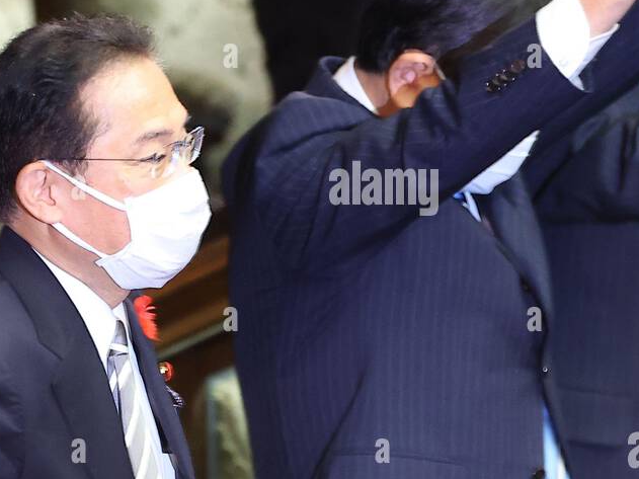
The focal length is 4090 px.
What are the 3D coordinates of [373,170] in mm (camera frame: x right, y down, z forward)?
(55, -70, 4164)

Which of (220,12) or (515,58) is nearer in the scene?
(515,58)

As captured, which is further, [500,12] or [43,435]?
[500,12]

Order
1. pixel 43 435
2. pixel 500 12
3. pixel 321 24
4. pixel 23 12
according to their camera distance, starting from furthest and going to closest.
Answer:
pixel 23 12 > pixel 321 24 > pixel 500 12 > pixel 43 435

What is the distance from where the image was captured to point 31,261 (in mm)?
3884

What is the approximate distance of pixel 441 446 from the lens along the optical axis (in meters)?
4.34

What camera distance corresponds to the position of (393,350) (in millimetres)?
4339

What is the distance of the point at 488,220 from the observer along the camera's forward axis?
4591mm

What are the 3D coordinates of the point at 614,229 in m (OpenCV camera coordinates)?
(0.37, -0.01, 5.15)

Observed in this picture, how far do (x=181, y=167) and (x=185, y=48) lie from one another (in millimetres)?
3672

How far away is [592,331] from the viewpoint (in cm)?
512

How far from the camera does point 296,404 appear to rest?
4.42 m

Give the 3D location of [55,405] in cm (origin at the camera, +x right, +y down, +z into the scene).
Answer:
(-24, 15, 378)

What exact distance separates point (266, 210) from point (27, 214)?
471 mm

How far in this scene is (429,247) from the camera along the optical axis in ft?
14.5

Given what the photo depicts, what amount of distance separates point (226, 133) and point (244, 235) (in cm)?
267

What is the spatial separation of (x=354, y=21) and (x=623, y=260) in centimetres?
111

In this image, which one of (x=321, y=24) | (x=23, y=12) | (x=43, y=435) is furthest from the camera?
(x=23, y=12)

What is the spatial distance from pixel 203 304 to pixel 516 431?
2.17 metres

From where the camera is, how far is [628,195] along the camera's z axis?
494cm

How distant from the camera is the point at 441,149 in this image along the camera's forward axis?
411 centimetres

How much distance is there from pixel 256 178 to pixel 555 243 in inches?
36.5

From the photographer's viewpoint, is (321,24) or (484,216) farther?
(321,24)
